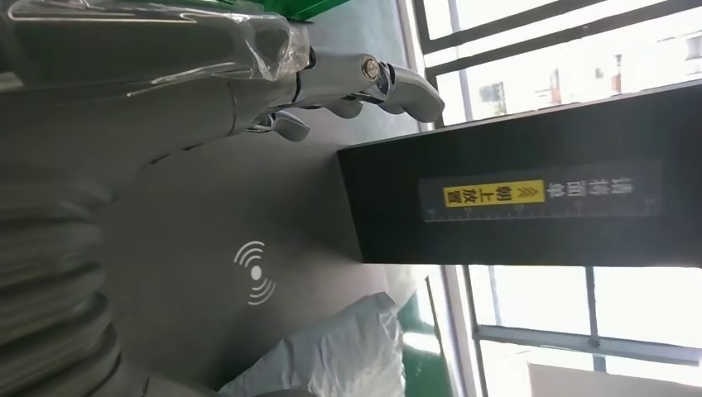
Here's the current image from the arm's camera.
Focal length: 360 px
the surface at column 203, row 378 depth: 226 mm
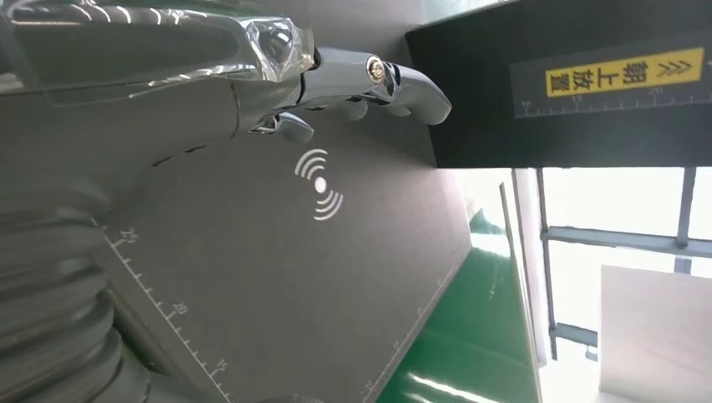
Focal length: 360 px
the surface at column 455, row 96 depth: 312 mm
